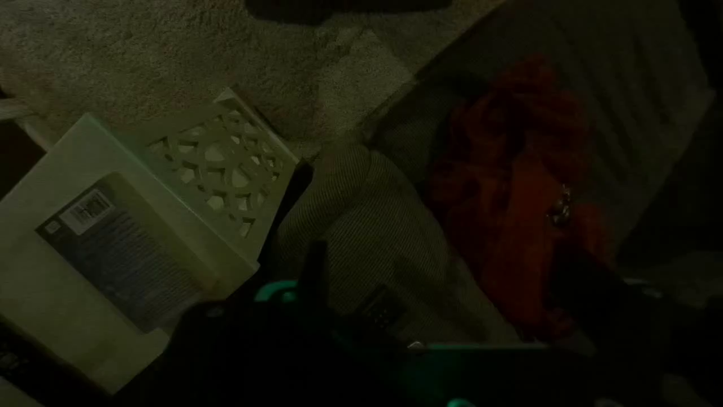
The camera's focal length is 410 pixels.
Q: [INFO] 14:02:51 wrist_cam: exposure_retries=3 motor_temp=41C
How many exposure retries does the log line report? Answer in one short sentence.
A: The log line reports 3 exposure retries.
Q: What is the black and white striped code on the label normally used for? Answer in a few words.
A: Scanning to identify a product
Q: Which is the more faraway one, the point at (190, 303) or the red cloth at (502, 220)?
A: red cloth at (502, 220)
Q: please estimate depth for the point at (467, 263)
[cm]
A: 77.5
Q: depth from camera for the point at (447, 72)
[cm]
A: 80.7
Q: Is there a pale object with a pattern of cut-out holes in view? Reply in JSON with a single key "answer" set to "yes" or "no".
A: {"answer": "yes"}
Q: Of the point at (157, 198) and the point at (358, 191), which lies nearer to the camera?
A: point at (157, 198)
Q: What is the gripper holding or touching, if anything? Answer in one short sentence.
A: It's too dark at the bottom of the photo to tell whether the gripper is holding or touching anything.
